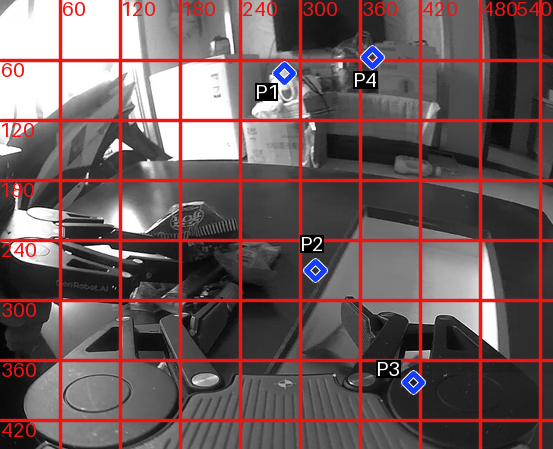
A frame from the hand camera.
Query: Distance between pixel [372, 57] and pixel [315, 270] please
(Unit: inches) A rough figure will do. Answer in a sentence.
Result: Measured point to point, pixel [372, 57] and pixel [315, 270] are 71 inches apart.
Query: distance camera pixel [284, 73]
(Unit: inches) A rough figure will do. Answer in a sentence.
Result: The distance from the camera to pixel [284, 73] is 59 inches.
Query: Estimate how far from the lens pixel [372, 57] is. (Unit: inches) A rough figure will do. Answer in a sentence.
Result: The range from the camera to pixel [372, 57] is 58 inches.
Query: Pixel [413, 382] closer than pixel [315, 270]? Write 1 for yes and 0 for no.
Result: 1
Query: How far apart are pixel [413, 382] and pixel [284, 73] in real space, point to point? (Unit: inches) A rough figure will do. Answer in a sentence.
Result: The vector from pixel [413, 382] to pixel [284, 73] has a length of 70 inches.
